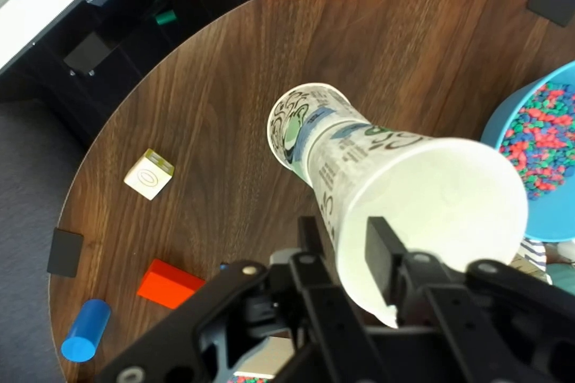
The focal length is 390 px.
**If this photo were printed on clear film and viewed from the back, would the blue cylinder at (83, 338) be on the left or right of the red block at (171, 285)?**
Right

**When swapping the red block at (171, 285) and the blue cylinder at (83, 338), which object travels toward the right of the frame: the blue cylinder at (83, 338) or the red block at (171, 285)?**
The blue cylinder

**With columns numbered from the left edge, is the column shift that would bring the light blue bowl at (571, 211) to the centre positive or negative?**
Negative

